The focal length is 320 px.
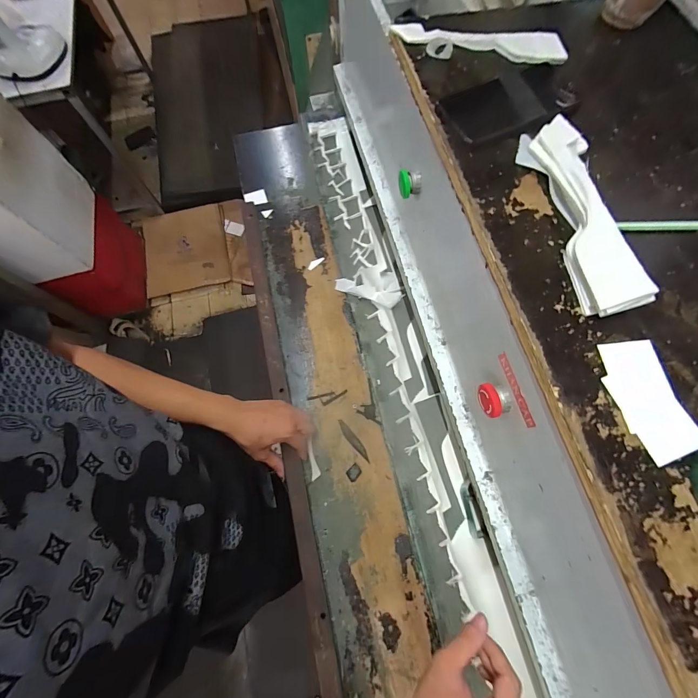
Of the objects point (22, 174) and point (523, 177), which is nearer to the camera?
point (523, 177)

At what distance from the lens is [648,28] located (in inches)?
17.05

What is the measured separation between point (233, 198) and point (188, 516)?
2.143 m

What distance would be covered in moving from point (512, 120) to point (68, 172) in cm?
196.6

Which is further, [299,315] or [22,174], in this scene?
[22,174]

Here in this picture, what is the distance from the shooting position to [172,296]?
189.6 cm

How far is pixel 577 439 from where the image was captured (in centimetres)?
26.0

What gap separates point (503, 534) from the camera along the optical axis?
0.427m

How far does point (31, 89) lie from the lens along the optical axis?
4.655 ft

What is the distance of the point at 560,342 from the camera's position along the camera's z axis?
28.5cm

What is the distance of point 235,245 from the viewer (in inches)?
80.11

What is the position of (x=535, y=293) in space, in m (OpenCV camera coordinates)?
(0.172, -0.051, 0.299)

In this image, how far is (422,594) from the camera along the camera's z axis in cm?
49.4

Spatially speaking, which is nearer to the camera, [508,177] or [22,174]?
[508,177]

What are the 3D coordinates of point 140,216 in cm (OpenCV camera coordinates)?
(-132.5, -84.4, 206.7)

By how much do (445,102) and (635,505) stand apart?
1.395ft

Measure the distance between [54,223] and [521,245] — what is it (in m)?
1.696

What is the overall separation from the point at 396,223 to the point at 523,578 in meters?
0.568

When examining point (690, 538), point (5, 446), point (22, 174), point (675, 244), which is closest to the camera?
point (5, 446)

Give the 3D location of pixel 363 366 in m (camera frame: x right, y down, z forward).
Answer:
(0.028, 0.032, 0.610)

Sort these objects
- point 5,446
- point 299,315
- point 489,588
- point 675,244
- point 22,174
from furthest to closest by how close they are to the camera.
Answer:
point 22,174 → point 299,315 → point 489,588 → point 675,244 → point 5,446

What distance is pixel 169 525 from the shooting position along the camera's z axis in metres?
0.303

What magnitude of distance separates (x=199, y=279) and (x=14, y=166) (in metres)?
0.830
